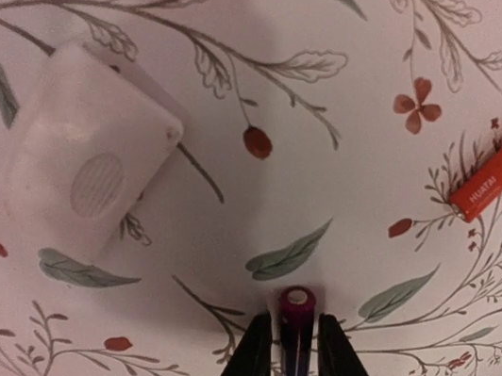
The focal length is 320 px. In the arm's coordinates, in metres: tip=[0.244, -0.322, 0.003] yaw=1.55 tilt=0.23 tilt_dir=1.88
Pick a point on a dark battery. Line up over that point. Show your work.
Dark battery: at (297, 334)
Spot straight below the gripper: (294, 330)
Offset right in the image ~ 0.000 m
Offset up in the image ~ 0.003 m
Image right, in the arm's axes = (cos(yaw), sin(yaw)) = (cos(1.55), sin(1.55)) = (0.021, 1.000)
Image up, in the arm's axes = (-sin(yaw), cos(yaw)) = (-1.000, 0.021)
Move = offset right * image right + offset up * image up = 0.000 * (0.021, 1.000) + 0.003 * (-1.000, 0.021) = (-0.003, 0.000) m
Target = tip + move = (0.244, -0.322) + (-0.003, 0.000) = (0.241, -0.322) m
Distance to move = sqrt((-0.003)**2 + 0.000**2) = 0.003 m
Lined up before moving (within 0.02 m)? 0.003 < 0.02, so yes
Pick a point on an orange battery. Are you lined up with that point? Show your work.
Orange battery: at (501, 169)
Spot straight below the gripper: (294, 330)
Offset right in the image ~ 0.062 m
Offset up in the image ~ 0.051 m
Image right, in the arm's axes = (cos(yaw), sin(yaw)) = (cos(1.55), sin(1.55)) = (0.021, 1.000)
Image up, in the arm's axes = (-sin(yaw), cos(yaw)) = (-1.000, 0.021)
Move = offset right * image right + offset up * image up = 0.062 * (0.021, 1.000) + 0.051 * (-1.000, 0.021) = (-0.050, 0.063) m
Target = tip + move = (0.244, -0.322) + (-0.050, 0.063) = (0.194, -0.259) m
Distance to move = sqrt((-0.050)**2 + 0.063**2) = 0.080 m
Lined up (within 0.02 m)? 0.080 >= 0.02, so no
